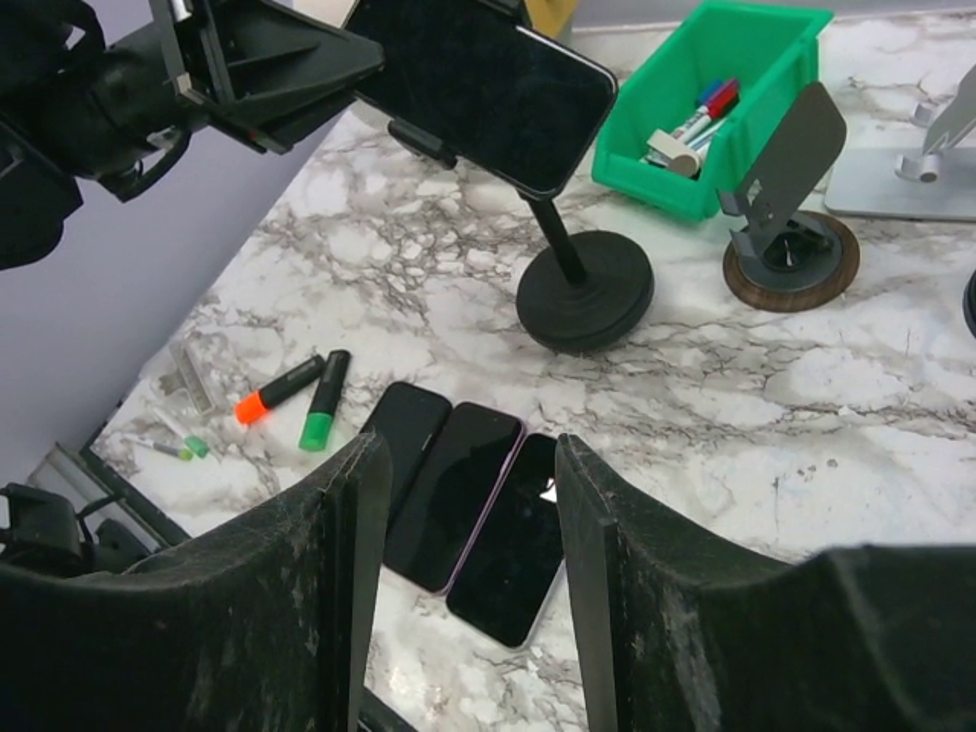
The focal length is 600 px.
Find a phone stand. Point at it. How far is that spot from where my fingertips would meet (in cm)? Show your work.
Where the fingertips would meet: at (469, 448), depth ≈ 14.9 cm
Phone stand: at (790, 260), depth ≈ 44.0 cm
Ahead = object depth − fingertip depth = 44.0 − 14.9 = 29.1 cm
Right of the fingertips ≈ 22.7 cm
Down from the fingertips ≈ -10.1 cm
Distance = √(ahead² + right² + down²) = √(29.1² + 22.7² + (-10.1)²) = 38.3 cm
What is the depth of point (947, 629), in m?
0.031
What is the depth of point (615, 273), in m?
0.464
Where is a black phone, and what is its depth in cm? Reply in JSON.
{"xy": [499, 590], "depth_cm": 41.2}
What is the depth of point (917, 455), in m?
0.355
